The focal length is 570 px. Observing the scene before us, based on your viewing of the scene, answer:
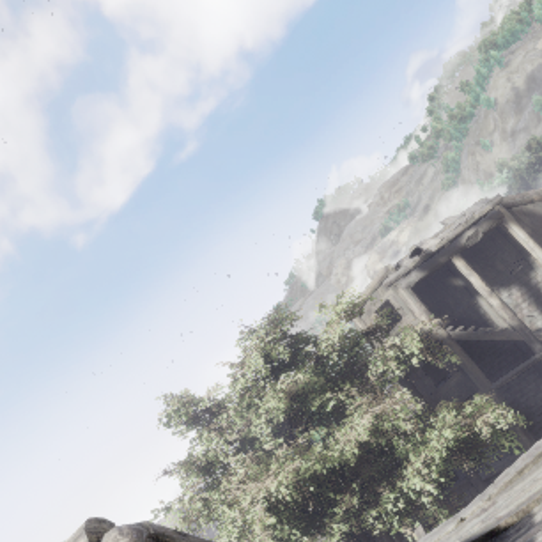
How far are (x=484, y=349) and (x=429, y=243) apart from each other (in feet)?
16.9

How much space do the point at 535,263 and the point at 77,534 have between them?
22613mm

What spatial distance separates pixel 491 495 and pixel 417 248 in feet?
45.8

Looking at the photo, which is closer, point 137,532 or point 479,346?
point 137,532

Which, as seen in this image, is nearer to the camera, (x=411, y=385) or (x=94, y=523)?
(x=94, y=523)

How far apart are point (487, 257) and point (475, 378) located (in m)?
5.38

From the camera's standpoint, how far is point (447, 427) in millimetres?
14024

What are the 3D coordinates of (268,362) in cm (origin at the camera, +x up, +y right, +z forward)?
(-288, -11, 1707)

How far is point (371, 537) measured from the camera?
17.9 m

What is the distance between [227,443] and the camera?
17.1 m

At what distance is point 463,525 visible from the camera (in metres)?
8.15

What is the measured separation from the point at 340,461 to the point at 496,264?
1345cm

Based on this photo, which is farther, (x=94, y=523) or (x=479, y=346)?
(x=479, y=346)

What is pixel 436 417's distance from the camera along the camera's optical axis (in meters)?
14.6

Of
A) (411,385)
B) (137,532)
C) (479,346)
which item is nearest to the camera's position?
(137,532)

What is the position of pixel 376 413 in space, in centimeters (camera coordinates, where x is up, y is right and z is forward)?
(-377, 271, 1444)

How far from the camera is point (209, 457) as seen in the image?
1604cm

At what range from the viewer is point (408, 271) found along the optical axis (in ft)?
72.6

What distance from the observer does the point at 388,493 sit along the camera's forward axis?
15.1 metres

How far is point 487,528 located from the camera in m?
7.17

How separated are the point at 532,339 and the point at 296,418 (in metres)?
9.50

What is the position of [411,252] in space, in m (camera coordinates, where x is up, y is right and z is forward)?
(0.52, 5.16, 21.37)

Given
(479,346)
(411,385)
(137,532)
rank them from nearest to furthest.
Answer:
(137,532)
(411,385)
(479,346)
